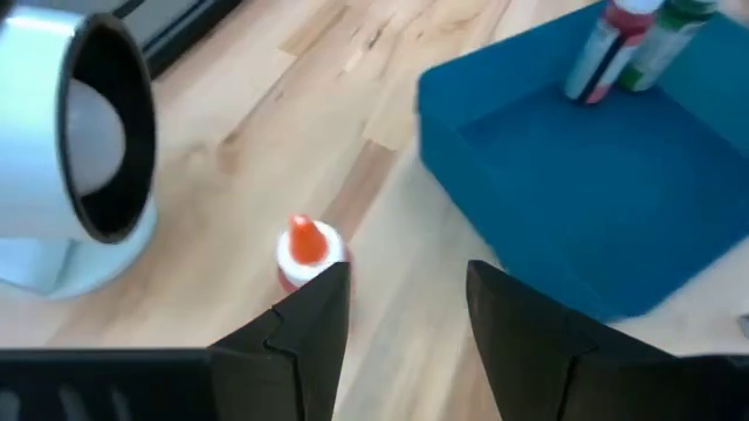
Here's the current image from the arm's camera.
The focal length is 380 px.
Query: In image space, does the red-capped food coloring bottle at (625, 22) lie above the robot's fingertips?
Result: yes
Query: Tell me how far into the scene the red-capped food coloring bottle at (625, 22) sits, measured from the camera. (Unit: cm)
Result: 26.4 centimeters
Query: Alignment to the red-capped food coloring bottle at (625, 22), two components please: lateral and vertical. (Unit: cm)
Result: 16.4 centimeters to the right; 9.2 centimeters up
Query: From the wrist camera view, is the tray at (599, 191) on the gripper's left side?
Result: no
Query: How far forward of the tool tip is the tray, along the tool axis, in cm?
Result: 18.1 centimeters
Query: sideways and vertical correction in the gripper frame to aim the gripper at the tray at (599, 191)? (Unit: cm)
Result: 15.9 centimeters to the right; 2.6 centimeters down
